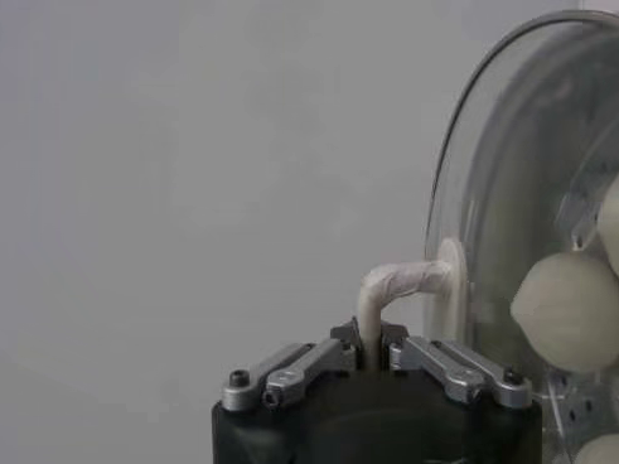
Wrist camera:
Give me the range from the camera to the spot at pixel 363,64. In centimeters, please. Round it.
46 cm
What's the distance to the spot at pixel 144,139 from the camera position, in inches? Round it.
18 in
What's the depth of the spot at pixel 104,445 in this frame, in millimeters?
488 mm
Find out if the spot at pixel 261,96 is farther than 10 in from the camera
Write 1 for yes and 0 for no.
1
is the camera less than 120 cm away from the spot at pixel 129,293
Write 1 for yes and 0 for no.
1
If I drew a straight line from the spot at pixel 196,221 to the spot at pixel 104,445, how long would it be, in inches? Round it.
11 in
